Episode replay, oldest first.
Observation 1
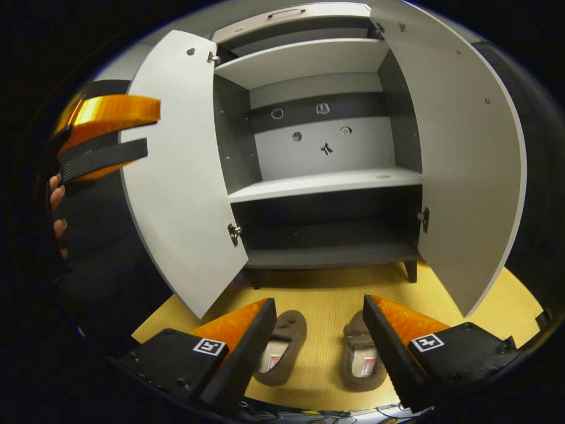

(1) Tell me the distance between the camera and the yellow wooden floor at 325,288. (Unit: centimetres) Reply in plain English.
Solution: The depth at the yellow wooden floor at 325,288 is 46.3 centimeters.
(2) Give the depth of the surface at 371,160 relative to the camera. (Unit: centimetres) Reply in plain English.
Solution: From the viewpoint of this photo, the surface at 371,160 is 58.6 centimeters away.
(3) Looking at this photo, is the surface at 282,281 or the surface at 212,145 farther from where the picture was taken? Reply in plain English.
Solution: Seen from the camera, of the surface at 282,281 and the surface at 212,145 the further one is the surface at 282,281.
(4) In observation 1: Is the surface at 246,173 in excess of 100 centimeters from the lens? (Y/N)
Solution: N
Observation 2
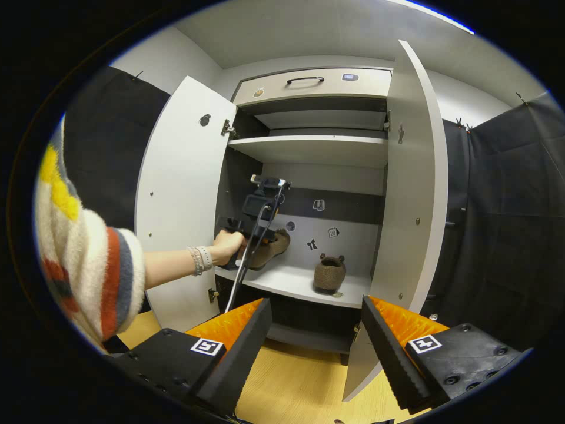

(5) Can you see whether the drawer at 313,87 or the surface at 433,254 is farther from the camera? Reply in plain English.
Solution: Of the drawer at 313,87 and the surface at 433,254, the more remote from the camera is the drawer at 313,87.
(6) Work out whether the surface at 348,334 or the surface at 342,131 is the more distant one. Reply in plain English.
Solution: Between the surface at 348,334 and the surface at 342,131, the one lying at greater depth is the surface at 342,131.
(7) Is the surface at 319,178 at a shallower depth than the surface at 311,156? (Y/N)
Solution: N
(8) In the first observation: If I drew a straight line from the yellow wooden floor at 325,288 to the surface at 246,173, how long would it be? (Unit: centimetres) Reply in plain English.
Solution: The distance separating the yellow wooden floor at 325,288 and the surface at 246,173 is roughly 46.8 centimeters.
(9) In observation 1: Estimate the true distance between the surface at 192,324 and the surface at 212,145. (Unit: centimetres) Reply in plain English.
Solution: The distance separating the surface at 192,324 and the surface at 212,145 is roughly 62.3 centimeters.
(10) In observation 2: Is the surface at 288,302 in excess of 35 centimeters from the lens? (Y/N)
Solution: Y
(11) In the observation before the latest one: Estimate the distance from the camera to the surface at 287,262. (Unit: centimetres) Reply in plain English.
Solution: The distance between the lens and the surface at 287,262 is 43.6 centimeters.
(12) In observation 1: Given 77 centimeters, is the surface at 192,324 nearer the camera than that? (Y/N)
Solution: Y
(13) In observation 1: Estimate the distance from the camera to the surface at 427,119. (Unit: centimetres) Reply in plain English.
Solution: From where the picture was taken, the surface at 427,119 is about 22.9 centimeters away.
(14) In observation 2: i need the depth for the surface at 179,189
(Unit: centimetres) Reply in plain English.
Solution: The surface at 179,189 sits 41.6 centimeters from the camera.
